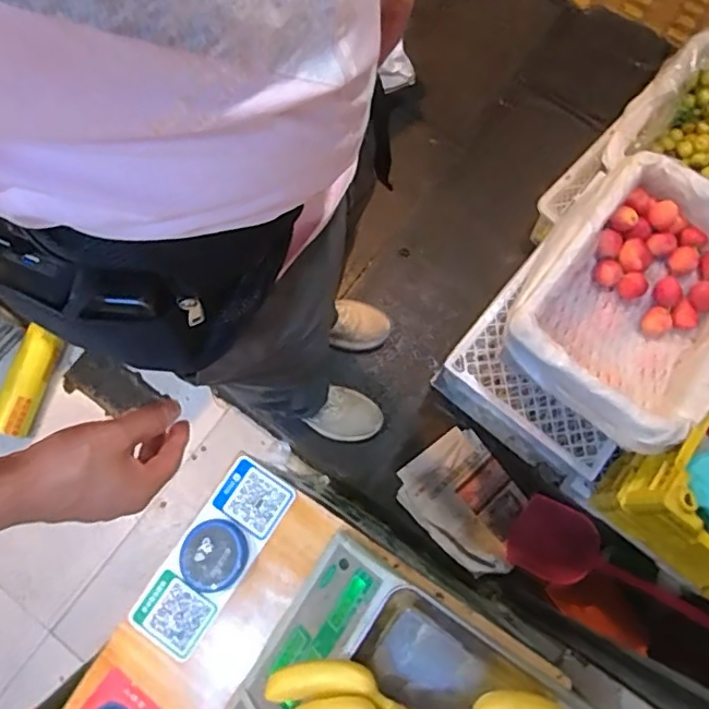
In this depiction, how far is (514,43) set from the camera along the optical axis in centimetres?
171.9

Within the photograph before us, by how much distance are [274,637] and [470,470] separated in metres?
0.741

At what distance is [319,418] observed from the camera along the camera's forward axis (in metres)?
1.320

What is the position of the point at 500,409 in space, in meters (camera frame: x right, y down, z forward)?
(0.237, 0.086, 0.983)

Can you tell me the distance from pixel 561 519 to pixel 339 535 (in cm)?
72.6

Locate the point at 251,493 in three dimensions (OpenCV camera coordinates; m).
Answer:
(-0.126, 0.168, 0.763)

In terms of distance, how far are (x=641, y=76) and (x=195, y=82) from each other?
5.911ft

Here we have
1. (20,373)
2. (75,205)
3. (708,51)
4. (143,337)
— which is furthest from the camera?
(20,373)

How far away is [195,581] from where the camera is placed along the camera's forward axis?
73.6 cm

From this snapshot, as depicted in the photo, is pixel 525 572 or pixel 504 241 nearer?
pixel 525 572

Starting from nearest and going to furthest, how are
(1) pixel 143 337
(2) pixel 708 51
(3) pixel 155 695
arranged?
(1) pixel 143 337 < (3) pixel 155 695 < (2) pixel 708 51

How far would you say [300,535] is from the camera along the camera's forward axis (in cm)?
76.4

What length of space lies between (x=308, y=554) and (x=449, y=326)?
0.812 m

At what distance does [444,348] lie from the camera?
142.9cm

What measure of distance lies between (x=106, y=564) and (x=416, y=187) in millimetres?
1179

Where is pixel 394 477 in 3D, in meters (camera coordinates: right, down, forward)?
(0.088, 0.263, 1.345)

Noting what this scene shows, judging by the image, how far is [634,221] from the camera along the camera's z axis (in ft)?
2.996

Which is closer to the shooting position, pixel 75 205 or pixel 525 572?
pixel 75 205

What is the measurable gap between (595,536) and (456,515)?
28.1 cm

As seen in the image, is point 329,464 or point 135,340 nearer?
point 135,340

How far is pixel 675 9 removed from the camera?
67.32 inches

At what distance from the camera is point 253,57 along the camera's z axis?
0.273m

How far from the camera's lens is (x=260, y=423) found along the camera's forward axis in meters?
1.433
